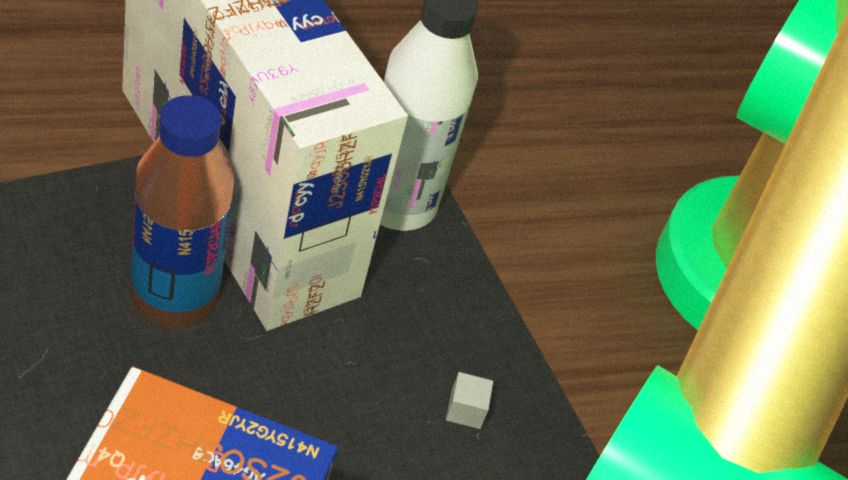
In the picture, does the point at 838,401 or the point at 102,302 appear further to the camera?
the point at 102,302

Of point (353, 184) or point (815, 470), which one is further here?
point (353, 184)

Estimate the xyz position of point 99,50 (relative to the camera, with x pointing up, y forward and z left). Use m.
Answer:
(0.124, 0.924, 0.213)

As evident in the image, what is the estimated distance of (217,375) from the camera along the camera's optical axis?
2.571 feet

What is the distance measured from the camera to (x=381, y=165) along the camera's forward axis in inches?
29.11

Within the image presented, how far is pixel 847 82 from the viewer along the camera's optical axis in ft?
2.028

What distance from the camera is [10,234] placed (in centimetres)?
81.7

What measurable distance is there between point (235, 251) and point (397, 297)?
10.1 cm

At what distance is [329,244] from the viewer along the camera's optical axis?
0.772 metres

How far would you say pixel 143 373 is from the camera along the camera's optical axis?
590 mm

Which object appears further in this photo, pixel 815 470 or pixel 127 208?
pixel 127 208

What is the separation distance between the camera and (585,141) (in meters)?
0.957

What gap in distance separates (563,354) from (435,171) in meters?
0.133

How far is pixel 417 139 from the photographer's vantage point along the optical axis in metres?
0.812

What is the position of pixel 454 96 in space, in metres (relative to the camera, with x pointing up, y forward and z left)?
(0.081, 0.790, -0.017)

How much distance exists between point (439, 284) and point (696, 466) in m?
0.277

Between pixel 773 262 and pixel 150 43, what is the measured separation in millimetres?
400
